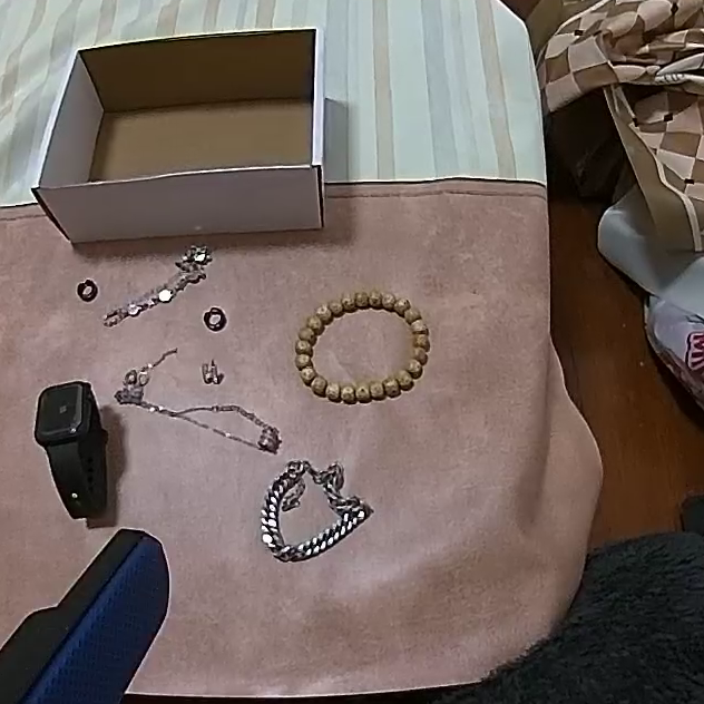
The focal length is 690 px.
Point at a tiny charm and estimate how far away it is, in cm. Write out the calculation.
Location: (284, 495)
Endpoints: (280, 476), (331, 546)
Size in the image = sqrt((331 - 280)**2 + (546 - 476)**2) = 87 px
Physical size ~ 4.9 cm
Distance from the camera = focal length * physical size / size in the image = 690 * 4.9 / 87 = 38.9 cm
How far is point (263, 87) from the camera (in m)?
0.462
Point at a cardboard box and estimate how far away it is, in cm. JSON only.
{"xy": [185, 133], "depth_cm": 45.4}
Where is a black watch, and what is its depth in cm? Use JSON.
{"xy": [68, 424], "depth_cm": 32.4}
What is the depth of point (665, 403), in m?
0.906
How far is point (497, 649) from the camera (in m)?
0.356
